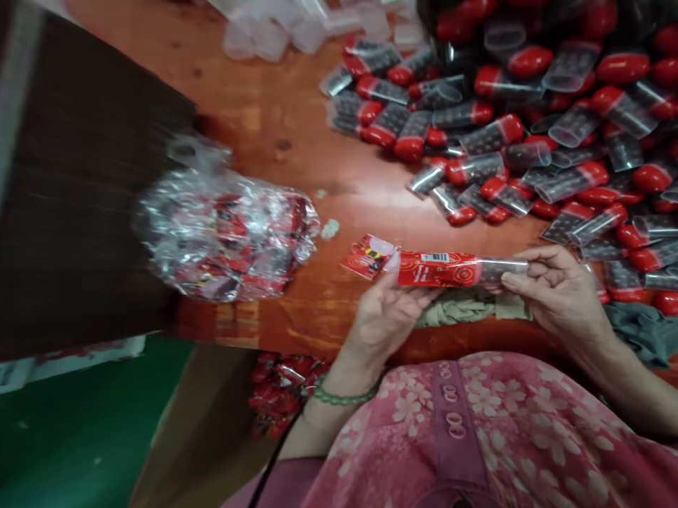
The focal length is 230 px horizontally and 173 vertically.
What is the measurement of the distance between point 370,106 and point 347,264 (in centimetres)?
27.2

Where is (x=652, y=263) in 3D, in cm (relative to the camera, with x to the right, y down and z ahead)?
(34.5, 1.4, 15.2)

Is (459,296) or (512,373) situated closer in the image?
(512,373)

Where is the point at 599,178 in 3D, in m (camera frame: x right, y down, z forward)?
(0.264, -0.109, 0.163)

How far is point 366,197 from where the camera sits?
32.7cm

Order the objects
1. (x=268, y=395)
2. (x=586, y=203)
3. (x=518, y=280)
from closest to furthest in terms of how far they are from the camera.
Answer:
1. (x=518, y=280)
2. (x=586, y=203)
3. (x=268, y=395)

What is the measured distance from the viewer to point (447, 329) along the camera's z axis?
0.889 feet

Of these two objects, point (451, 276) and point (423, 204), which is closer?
point (451, 276)

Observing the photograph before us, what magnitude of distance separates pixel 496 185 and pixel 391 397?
1.077 feet

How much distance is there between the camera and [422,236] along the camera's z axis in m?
0.293

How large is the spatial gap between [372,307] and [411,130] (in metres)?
0.280

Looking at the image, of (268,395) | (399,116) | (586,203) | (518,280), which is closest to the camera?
(518,280)

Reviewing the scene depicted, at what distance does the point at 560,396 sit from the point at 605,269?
206 mm

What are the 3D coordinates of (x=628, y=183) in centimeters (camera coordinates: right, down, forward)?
(30.1, -10.5, 15.4)

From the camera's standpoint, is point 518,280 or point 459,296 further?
point 459,296

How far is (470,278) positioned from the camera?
0.568 ft

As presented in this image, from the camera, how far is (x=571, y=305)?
0.421 feet

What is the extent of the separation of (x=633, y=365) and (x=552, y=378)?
70 millimetres

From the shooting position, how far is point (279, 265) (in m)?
0.358

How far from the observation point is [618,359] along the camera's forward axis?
0.121 m

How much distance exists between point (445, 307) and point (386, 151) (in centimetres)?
28.8

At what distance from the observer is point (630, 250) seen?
16.7 cm

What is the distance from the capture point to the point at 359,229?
33.2 cm
